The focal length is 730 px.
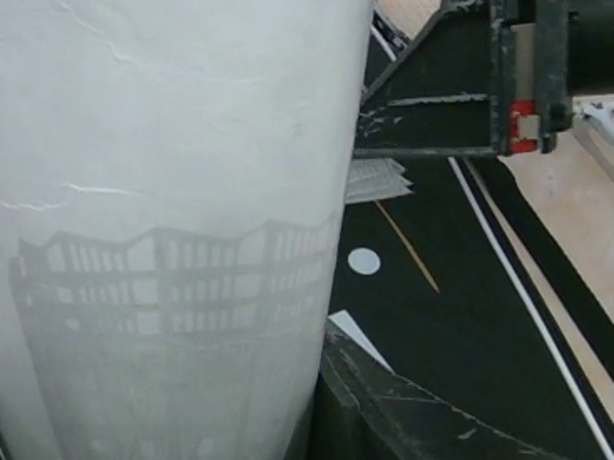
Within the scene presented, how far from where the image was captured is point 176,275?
84 millimetres

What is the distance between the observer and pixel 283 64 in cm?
8.2

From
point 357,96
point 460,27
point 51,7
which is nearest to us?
point 51,7

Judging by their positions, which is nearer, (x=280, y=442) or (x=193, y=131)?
(x=193, y=131)

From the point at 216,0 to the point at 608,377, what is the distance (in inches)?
13.76

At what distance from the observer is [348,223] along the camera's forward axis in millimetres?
395

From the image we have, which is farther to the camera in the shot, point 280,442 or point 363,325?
point 363,325

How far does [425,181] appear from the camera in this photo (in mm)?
417

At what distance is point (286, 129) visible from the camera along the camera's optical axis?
0.09m

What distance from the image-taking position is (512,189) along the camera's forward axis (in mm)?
443

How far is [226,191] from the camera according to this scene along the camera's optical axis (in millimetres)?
83

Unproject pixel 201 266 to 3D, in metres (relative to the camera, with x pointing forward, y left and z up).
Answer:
(0.085, 0.013, -0.004)

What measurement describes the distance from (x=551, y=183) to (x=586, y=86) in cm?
15.5

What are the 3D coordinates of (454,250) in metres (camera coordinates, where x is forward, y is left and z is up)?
(0.393, -0.073, -0.010)

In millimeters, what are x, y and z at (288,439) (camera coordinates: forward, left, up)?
(104, 3, -30)

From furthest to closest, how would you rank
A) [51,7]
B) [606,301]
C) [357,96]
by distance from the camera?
[606,301] > [357,96] > [51,7]

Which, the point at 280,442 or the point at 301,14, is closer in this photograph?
the point at 301,14

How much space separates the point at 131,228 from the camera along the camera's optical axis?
8.1cm

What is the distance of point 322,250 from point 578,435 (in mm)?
283

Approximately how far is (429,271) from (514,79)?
11.9 cm

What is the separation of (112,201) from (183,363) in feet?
0.07

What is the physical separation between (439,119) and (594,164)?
0.18 m

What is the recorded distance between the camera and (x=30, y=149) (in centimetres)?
7.9
